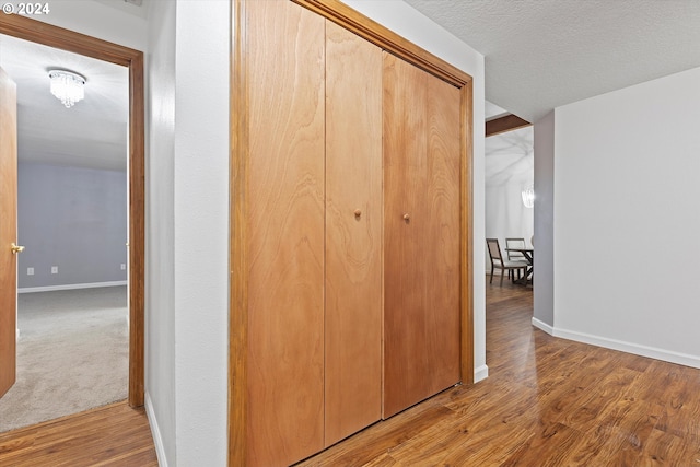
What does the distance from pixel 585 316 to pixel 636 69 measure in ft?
6.87

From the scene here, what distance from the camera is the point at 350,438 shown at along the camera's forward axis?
5.33 feet

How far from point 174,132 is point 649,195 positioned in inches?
135

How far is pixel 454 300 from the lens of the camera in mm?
2160

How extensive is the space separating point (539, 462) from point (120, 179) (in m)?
8.27

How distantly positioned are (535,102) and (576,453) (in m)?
2.89

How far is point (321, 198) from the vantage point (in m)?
1.50

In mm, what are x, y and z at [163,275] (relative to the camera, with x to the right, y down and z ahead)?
(-774, 172, 1390)

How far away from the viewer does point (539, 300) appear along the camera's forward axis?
3.59 meters

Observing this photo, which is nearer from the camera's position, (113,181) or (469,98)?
(469,98)

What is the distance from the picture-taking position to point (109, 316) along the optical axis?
416 centimetres

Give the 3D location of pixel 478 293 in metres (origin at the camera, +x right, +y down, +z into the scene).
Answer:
(0.88, 0.41, 2.29)

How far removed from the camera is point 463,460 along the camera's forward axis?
1.46 meters

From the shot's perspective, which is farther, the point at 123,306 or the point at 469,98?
the point at 123,306

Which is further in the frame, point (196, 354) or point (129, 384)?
point (129, 384)

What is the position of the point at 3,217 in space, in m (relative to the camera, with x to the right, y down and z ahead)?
(-2.08, -0.10, 2.01)

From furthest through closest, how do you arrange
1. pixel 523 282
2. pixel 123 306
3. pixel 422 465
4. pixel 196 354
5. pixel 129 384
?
pixel 523 282 → pixel 123 306 → pixel 129 384 → pixel 422 465 → pixel 196 354

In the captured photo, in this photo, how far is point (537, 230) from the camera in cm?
367

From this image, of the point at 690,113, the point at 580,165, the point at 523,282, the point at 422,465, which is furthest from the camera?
the point at 523,282

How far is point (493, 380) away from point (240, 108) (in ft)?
7.41

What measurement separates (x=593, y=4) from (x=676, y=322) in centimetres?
242

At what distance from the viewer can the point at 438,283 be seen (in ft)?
6.70

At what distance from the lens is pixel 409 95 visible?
1.88 metres
